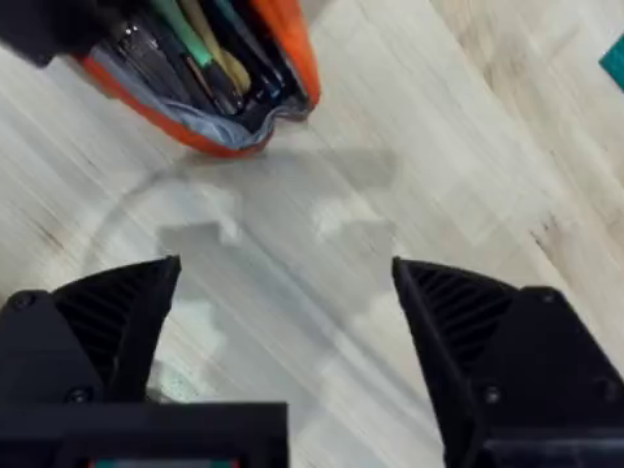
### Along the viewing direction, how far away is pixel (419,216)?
16 in

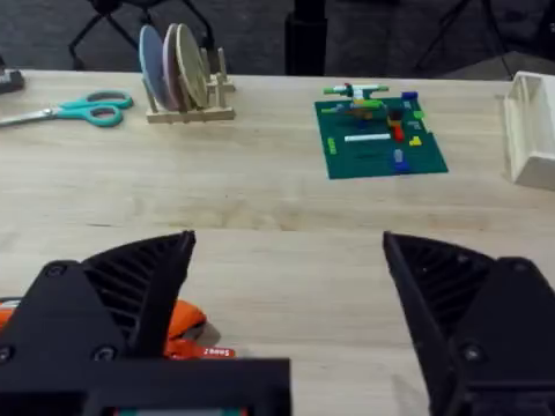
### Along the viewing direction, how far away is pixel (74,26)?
99 in

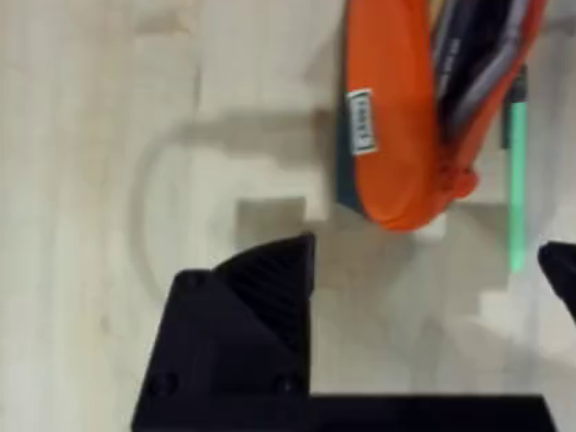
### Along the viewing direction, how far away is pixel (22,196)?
14 in

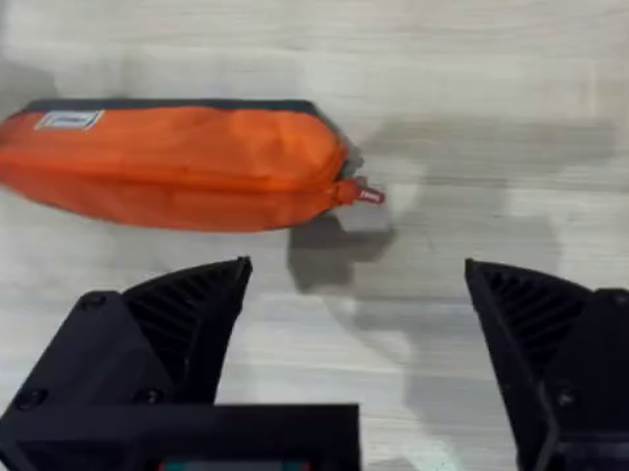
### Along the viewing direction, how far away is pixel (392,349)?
14 in

